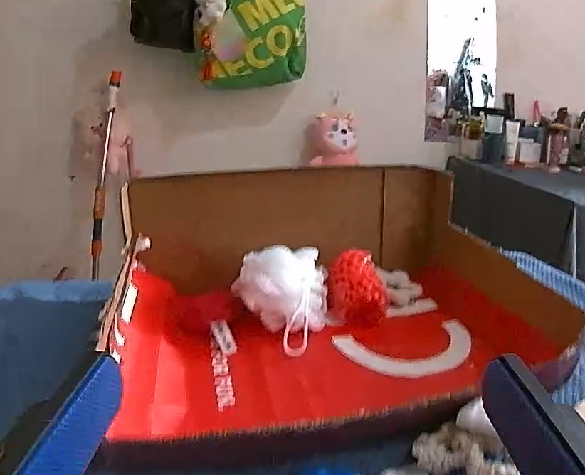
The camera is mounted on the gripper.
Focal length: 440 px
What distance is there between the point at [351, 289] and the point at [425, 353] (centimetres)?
9.4
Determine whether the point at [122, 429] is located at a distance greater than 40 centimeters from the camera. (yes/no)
No
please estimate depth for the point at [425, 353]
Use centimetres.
36.7
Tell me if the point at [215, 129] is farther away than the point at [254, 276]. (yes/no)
Yes
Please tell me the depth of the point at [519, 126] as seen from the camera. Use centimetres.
136.1
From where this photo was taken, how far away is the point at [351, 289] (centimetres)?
41.4
